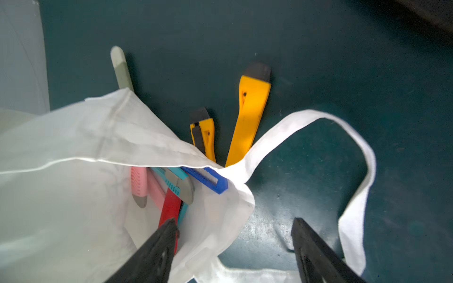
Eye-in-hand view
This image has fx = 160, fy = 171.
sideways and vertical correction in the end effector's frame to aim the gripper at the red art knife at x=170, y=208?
9.0cm to the left, then 10.7cm down
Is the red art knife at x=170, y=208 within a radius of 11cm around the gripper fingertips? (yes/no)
No
